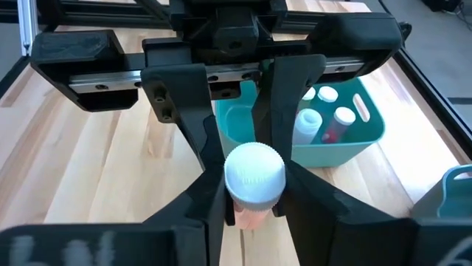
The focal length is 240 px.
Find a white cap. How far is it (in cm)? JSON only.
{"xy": [254, 165], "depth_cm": 9.6}
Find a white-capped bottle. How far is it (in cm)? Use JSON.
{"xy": [308, 120], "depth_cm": 30.3}
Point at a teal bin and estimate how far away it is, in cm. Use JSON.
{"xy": [318, 154], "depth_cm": 27.9}
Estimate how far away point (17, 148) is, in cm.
31.7
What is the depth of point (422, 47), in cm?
201.4
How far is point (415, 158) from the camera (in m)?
0.344
